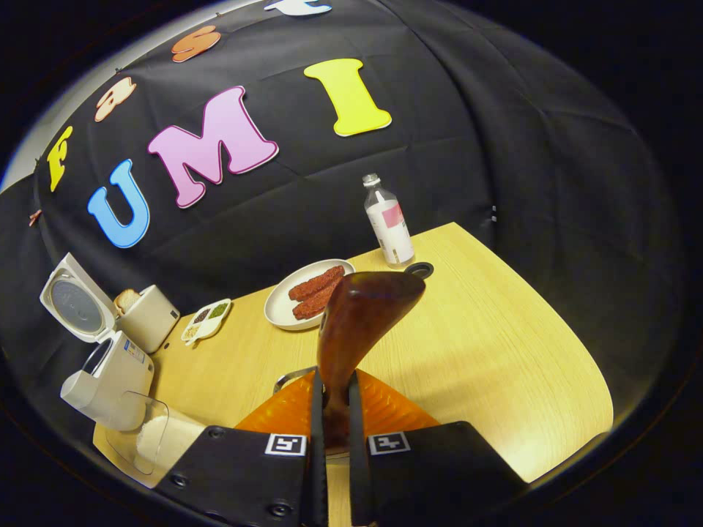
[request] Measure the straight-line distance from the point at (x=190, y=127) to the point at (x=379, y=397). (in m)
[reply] 0.756 metres
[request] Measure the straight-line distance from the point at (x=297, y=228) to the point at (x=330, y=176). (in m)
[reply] 0.179 metres
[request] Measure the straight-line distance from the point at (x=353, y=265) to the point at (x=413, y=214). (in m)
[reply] 0.268 metres
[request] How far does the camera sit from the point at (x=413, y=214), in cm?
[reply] 62.0 centimetres
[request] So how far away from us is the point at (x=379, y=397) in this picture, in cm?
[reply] 10.0 centimetres
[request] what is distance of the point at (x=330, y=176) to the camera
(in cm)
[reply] 55.4 centimetres
